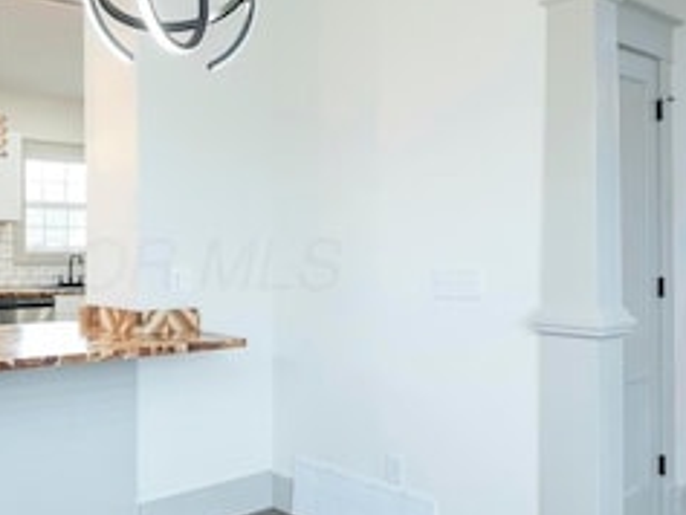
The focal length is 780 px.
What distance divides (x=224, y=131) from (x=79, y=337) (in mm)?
1205

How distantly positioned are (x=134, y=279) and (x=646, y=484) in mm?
2459

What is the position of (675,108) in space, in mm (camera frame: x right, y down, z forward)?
(1497, -706, 4196)

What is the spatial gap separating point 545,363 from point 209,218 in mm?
1548

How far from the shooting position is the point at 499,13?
3143 mm

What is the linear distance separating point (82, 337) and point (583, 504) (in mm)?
1963

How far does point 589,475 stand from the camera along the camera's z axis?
2.92 m

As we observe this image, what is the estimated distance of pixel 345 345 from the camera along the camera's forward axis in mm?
3634

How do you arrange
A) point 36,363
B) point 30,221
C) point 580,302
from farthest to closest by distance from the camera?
point 30,221, point 580,302, point 36,363

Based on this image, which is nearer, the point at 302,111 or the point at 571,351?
the point at 571,351

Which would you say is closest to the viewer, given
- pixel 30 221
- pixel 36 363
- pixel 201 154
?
pixel 36 363

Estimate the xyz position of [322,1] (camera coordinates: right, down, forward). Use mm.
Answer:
(-127, -1186, 3701)

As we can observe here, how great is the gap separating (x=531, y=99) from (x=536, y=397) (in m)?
1.08

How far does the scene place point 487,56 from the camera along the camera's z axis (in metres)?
3.18

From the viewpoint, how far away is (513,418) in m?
3.13

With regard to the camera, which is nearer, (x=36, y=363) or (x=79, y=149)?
(x=36, y=363)

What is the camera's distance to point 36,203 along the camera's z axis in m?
6.36

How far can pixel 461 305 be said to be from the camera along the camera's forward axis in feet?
10.7

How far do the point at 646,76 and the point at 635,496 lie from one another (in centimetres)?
187

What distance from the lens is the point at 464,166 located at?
3260 millimetres

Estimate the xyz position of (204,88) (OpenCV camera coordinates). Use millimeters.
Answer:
(-666, -791, 3597)

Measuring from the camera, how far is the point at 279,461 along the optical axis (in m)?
3.88

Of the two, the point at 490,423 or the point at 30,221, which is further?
the point at 30,221
